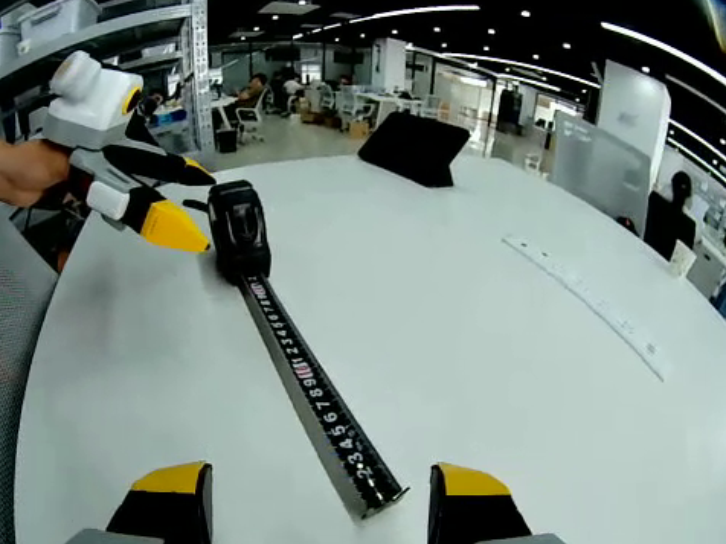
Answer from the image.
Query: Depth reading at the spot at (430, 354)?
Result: 9.2 in
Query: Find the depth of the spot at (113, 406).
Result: 6.4 in
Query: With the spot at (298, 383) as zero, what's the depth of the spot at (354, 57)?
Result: 206.9 in
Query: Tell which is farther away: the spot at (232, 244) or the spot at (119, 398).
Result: The spot at (232, 244)
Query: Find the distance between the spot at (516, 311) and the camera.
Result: 11.2 in
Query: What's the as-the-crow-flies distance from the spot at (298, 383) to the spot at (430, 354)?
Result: 4.0 in
